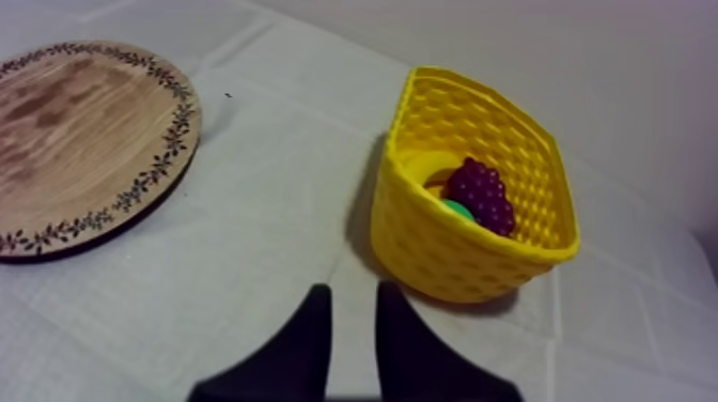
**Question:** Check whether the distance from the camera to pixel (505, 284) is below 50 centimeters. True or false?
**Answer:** True.

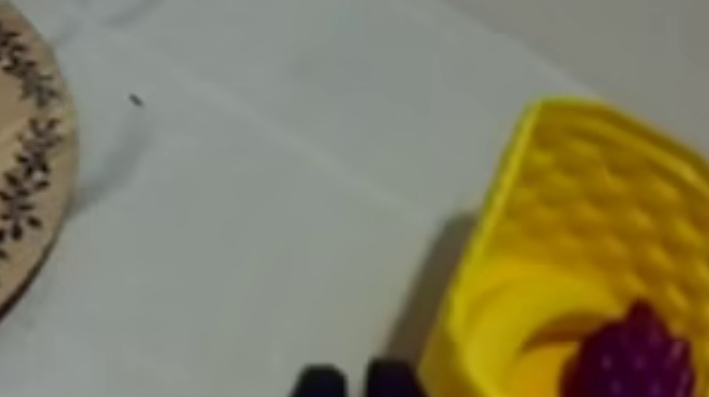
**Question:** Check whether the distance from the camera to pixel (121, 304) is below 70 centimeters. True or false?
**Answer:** True.

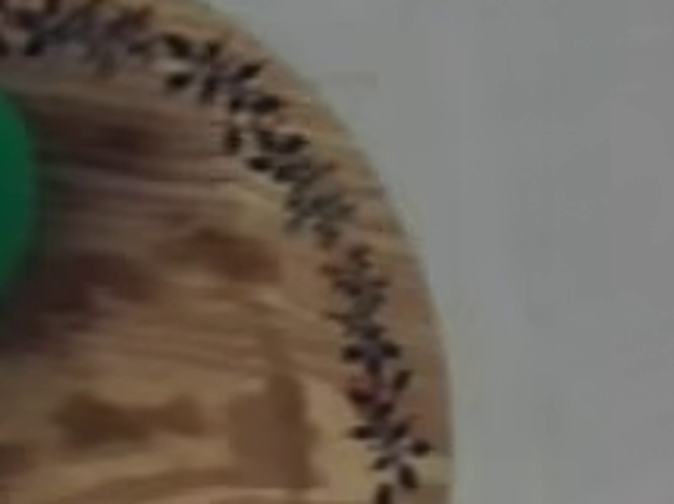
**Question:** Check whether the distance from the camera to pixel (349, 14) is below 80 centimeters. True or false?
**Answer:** True.

